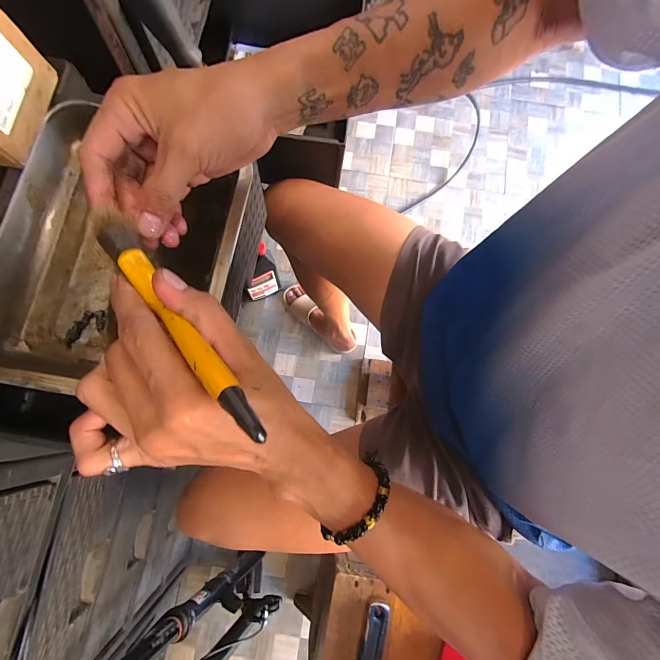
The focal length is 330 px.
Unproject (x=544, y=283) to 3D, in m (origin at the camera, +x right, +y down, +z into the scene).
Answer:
(0.185, -0.039, 0.298)

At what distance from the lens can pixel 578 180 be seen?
273 millimetres

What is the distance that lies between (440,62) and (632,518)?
0.344m

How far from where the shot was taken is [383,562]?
0.226 meters

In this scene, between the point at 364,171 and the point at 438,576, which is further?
the point at 364,171

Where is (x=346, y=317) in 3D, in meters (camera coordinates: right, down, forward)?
(0.039, -0.029, 0.844)

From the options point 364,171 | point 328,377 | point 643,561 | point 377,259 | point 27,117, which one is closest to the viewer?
point 643,561

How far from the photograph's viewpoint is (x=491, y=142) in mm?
1242

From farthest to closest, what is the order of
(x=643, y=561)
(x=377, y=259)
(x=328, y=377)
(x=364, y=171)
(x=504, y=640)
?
(x=364, y=171), (x=328, y=377), (x=377, y=259), (x=504, y=640), (x=643, y=561)

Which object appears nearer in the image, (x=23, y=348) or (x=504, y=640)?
(x=504, y=640)

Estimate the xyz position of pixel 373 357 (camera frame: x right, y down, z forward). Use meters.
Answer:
(0.133, 0.090, 1.031)

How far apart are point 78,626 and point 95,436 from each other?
0.468 metres

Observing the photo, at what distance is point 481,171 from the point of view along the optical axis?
4.022 ft

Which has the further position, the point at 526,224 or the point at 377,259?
the point at 377,259

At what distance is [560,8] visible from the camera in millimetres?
278

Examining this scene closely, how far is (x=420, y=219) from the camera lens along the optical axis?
46.07 inches

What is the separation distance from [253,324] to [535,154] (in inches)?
47.32

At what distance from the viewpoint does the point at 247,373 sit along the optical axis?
7.61 inches

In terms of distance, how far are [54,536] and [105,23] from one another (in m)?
0.556

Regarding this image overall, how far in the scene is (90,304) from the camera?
0.298m

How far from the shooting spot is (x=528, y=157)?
4.203ft

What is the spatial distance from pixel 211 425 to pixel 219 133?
0.605 ft

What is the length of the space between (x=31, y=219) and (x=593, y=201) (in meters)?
0.459
